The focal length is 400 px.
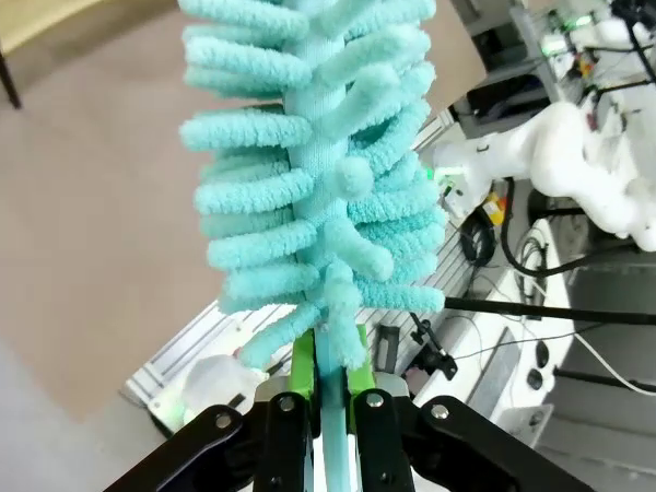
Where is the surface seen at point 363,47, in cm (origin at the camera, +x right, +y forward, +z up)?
(0.9, 9.0, 4.9)

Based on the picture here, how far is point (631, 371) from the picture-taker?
214.9 centimetres

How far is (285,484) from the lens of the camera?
7.9 centimetres

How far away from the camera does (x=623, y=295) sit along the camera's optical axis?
8.797ft

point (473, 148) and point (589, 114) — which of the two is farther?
point (589, 114)

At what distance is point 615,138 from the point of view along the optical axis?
184.6 cm

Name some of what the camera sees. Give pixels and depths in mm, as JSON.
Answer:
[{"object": "fluffy teal duster", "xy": [309, 151], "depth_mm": 105}]

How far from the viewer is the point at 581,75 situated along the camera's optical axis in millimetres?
1763

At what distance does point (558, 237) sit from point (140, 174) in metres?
3.259

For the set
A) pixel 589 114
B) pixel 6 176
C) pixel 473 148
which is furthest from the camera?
pixel 589 114

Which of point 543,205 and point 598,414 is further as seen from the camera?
point 543,205

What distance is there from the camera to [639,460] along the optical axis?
5.279 ft

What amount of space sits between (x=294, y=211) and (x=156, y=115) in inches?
19.58

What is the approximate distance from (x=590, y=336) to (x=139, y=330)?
3230 mm

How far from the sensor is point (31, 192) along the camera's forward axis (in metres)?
0.415

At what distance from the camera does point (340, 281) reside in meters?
0.112

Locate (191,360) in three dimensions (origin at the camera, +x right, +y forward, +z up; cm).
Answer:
(-25.1, 68.3, -20.9)

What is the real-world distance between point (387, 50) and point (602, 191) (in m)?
0.921
